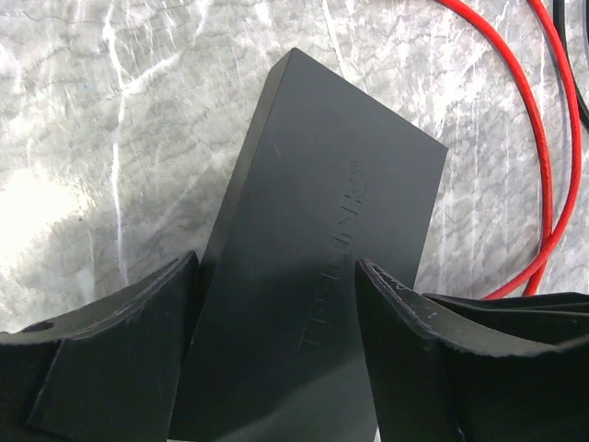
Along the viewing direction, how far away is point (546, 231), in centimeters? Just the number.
27.1
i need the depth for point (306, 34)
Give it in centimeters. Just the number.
18.2
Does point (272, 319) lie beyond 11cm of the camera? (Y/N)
Y
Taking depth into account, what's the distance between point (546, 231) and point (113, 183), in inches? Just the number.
11.6
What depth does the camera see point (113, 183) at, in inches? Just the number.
5.5
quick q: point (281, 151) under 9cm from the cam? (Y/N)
N
